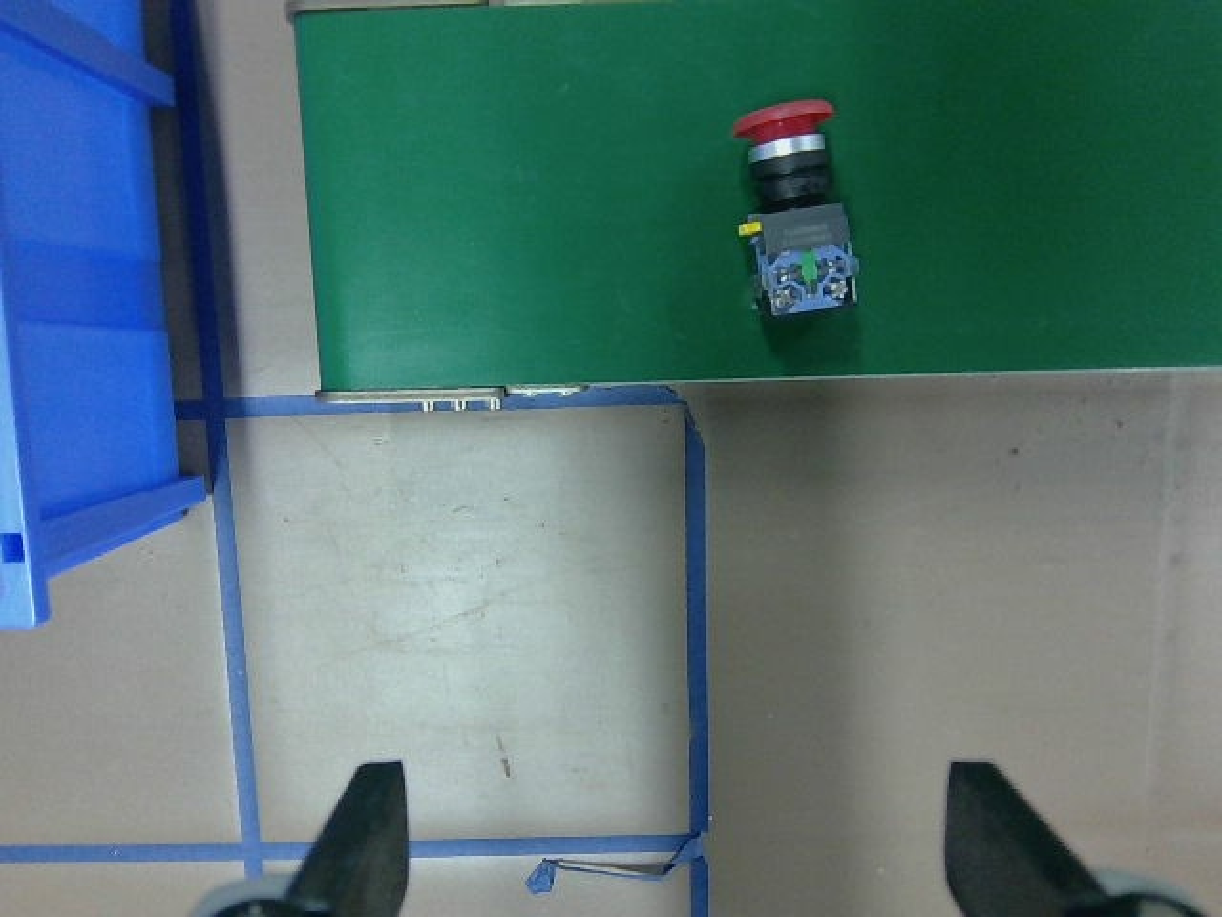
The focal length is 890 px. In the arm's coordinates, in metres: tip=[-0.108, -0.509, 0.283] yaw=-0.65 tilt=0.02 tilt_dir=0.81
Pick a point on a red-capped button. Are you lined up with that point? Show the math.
Red-capped button: at (791, 119)
Spot straight below the gripper: (643, 522)
Offset right in the image ≈ 0.059 m
Offset up in the image ≈ 0.173 m
Image right, in the arm's axes = (cos(yaw), sin(yaw)) = (cos(-0.65), sin(-0.65)) = (0.796, -0.605)
Image up, in the arm's axes = (-sin(yaw), cos(yaw)) = (0.605, 0.796)
Move = offset right × image right + offset up × image up = 0.059 × (0.796, -0.605) + 0.173 × (0.605, 0.796) = (0.152, 0.102) m
Target = tip + move = (-0.108, -0.509) + (0.152, 0.102) = (0.044, -0.407) m
Distance to move = √(0.152² + 0.102²) = 0.183 m
Lined up (within 0.02 m)? 0.183 ≥ 0.02, so no
